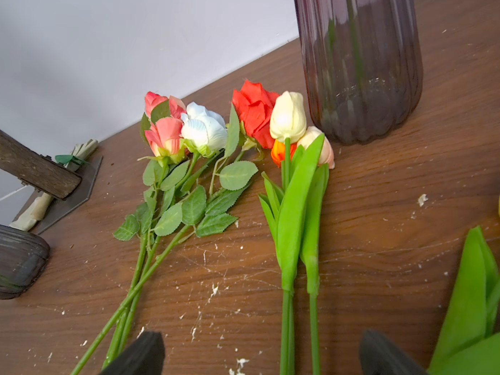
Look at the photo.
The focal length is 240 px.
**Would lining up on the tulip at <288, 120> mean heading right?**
Yes

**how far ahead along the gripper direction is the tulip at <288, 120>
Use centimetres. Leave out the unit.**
17.0

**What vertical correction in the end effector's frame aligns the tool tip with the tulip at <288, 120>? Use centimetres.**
up by 5.6

